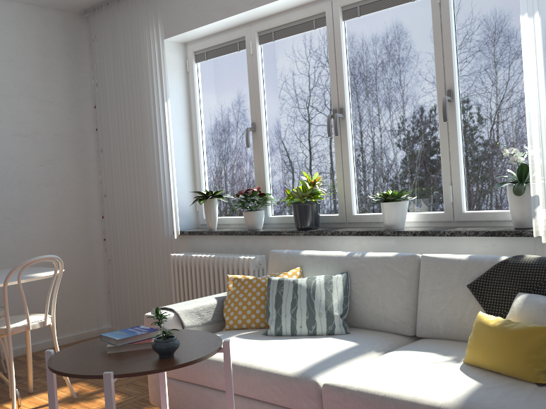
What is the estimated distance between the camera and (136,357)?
217 cm

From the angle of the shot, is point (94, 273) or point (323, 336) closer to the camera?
point (323, 336)

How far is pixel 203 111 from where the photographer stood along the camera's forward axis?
504 cm

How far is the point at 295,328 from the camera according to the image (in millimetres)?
3173

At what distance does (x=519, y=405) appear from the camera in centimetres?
209

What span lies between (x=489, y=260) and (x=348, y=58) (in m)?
1.74

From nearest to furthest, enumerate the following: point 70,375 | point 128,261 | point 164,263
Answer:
point 70,375
point 164,263
point 128,261

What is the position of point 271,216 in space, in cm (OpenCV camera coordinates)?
(-1, 8, 456)

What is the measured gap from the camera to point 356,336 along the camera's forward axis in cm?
310

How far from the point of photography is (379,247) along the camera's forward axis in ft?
12.0

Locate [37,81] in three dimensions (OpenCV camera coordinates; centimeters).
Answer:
(-200, -104, 531)

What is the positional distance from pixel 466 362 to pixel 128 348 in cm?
132

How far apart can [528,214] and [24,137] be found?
4.00m

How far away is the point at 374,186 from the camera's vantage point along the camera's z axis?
13.0 feet

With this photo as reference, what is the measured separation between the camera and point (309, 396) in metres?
2.58

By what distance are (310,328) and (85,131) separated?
3356 mm

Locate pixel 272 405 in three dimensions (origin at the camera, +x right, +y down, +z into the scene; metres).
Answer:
(0.00, 0.88, 2.75)

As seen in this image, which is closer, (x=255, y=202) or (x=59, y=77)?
(x=255, y=202)

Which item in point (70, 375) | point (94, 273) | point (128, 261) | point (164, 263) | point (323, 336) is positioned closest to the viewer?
point (70, 375)

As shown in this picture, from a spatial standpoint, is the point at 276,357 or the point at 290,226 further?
the point at 290,226

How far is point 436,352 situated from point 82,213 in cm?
378

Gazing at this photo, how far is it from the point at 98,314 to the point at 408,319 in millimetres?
3434

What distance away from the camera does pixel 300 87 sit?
14.2 ft
